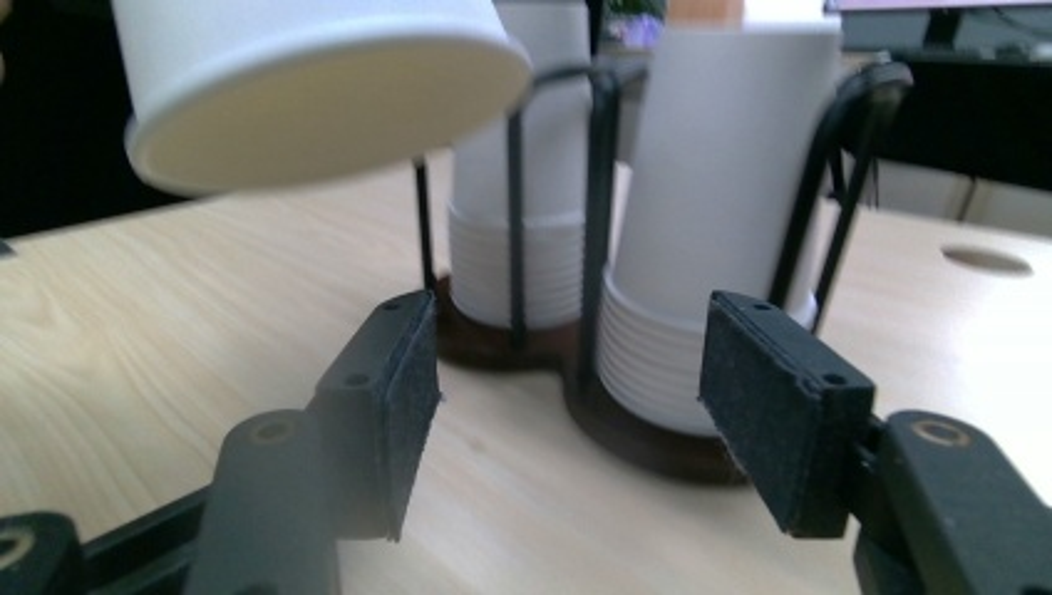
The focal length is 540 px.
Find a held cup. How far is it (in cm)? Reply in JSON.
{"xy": [311, 75], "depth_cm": 8.4}
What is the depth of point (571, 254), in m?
0.249
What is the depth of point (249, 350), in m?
0.263
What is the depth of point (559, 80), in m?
0.201
